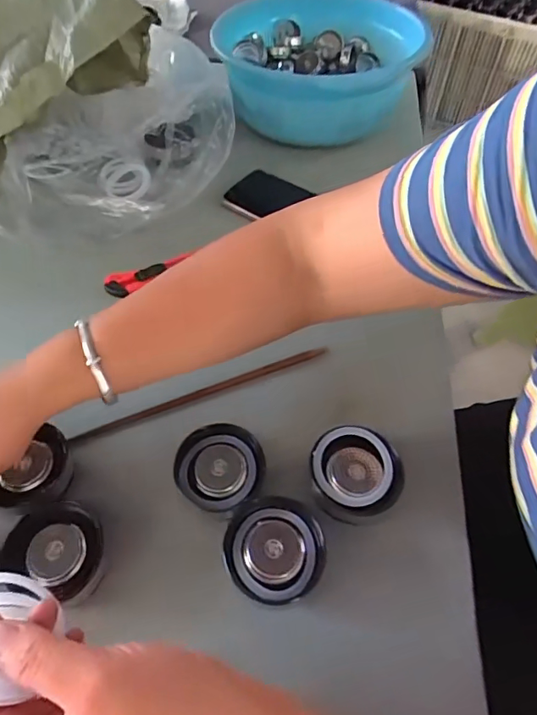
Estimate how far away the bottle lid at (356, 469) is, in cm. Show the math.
Opposite edges: (356, 426), (356, 524)
Physical span ≈ 7.5 cm
Apparent span = 524 - 426 = 98 px
Focal length ≈ 500 px
Depth = focal length × physical span / apparent span = 500 × 7.5 / 98 = 38.3 cm
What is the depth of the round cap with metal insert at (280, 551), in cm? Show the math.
Opposite edges: (274, 496), (274, 605)
Physical span ≈ 7.8 cm
Apparent span = 605 - 496 = 109 px
Depth = focal length × physical span / apparent span = 500 × 7.8 / 109 = 35.8 cm
